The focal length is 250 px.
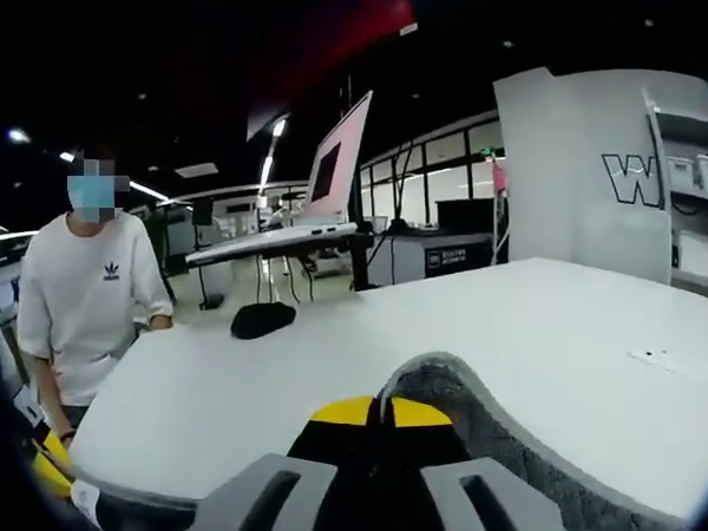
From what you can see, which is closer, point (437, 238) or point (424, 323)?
point (424, 323)

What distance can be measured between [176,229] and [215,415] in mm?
6050

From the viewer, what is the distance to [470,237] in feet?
7.304

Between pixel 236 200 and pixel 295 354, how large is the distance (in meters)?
6.009

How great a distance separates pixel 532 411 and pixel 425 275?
1.966 meters

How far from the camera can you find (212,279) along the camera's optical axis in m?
3.251

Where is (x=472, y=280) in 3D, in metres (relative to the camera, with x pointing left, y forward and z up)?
(-0.274, 0.531, -0.031)

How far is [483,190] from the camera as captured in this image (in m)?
3.087

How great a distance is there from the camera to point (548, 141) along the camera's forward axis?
5.336ft

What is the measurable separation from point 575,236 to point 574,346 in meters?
2.251

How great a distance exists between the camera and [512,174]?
6.700 ft

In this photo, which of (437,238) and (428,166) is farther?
(428,166)

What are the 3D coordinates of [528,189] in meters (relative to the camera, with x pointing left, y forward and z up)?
(-1.678, 1.930, 0.789)

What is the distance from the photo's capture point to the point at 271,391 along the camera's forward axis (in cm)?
19.6

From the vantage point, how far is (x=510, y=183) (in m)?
2.087

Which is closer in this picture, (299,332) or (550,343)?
(550,343)

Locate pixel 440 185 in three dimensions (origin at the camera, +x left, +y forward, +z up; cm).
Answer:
(-141.4, 382.1, 134.6)

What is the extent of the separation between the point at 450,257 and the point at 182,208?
5638mm

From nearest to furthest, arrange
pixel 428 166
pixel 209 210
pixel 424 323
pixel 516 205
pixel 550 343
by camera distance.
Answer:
pixel 550 343
pixel 424 323
pixel 516 205
pixel 209 210
pixel 428 166

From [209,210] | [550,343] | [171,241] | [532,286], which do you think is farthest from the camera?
[171,241]

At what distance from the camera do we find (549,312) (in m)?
0.295

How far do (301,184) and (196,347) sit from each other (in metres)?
5.841

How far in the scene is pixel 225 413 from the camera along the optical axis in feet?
0.527
